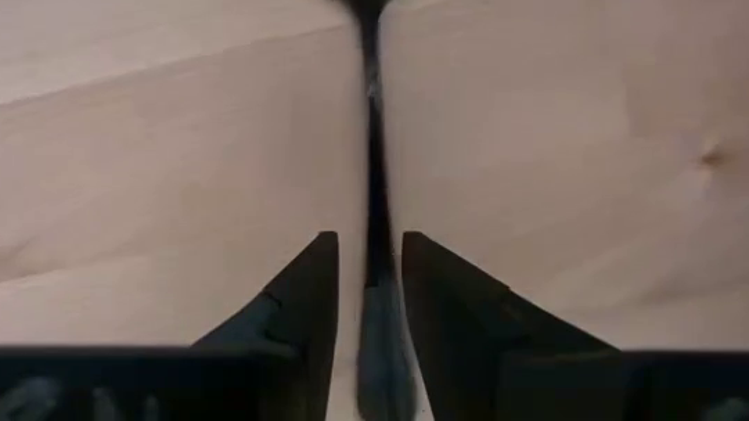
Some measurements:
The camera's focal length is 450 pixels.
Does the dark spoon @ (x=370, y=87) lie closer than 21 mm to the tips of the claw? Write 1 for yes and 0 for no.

0

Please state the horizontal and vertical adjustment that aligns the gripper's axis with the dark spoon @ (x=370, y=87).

right 1 mm, up 33 mm

